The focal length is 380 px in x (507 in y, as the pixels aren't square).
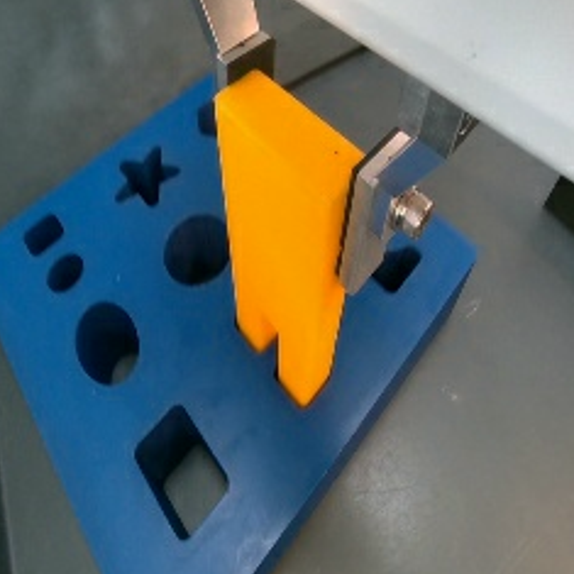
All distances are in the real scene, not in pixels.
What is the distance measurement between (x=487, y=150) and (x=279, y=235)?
11.16 inches

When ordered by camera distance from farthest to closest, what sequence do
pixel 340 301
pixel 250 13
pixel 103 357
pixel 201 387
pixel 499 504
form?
pixel 103 357, pixel 499 504, pixel 201 387, pixel 340 301, pixel 250 13

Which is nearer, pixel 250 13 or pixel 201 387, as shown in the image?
pixel 250 13

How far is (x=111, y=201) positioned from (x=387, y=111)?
25.2 centimetres

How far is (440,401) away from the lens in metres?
0.241

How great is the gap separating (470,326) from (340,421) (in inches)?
5.06

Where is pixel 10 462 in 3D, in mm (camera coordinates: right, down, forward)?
(-171, 82, 229)

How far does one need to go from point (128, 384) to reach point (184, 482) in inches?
2.27

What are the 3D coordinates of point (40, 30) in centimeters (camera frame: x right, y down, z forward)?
(-20.0, -15.6, 30.0)

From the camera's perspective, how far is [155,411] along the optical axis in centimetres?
18.9

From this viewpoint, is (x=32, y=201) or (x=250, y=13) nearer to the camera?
(x=250, y=13)

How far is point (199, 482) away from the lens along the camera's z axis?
219 millimetres

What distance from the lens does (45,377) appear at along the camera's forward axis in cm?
19.8

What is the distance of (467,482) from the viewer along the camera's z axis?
0.220m

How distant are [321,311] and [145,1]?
301 mm

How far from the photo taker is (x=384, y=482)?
0.221m

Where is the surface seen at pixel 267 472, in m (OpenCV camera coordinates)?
(-0.009, 0.064, 0.176)

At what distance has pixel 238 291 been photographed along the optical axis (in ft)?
0.588

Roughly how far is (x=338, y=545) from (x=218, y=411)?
0.088 metres

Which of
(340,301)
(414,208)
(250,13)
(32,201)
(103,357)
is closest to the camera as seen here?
(414,208)

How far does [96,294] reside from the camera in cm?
22.1

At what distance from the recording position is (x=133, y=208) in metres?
0.249

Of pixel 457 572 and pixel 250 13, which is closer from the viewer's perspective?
pixel 250 13
